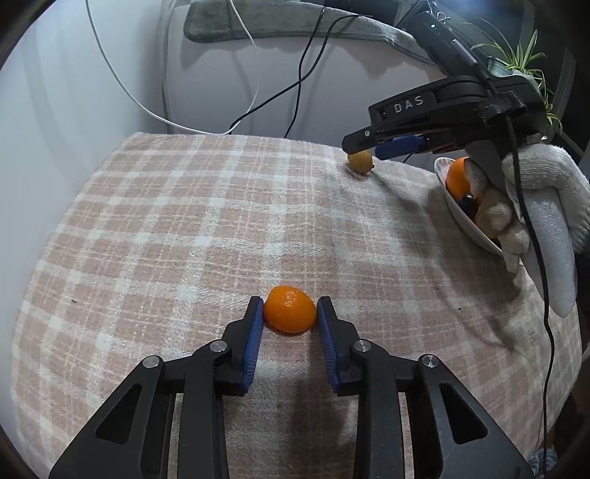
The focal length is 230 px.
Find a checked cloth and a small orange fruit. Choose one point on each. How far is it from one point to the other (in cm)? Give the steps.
Checked cloth: at (166, 240), depth ≈ 14.0 cm
Small orange fruit: at (290, 310), depth ≈ 11.0 cm
Offset in the image plane ≈ 9.3 cm
Depth offset = 14.0 - 11.0 = 3.0 cm
Straight-line distance = sqrt(offset in the image plane^2 + depth offset^2) = sqrt(9.3^2 + 3.0^2) = 9.8 cm
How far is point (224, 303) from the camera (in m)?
0.122
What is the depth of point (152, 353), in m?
0.094
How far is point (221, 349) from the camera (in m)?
0.075
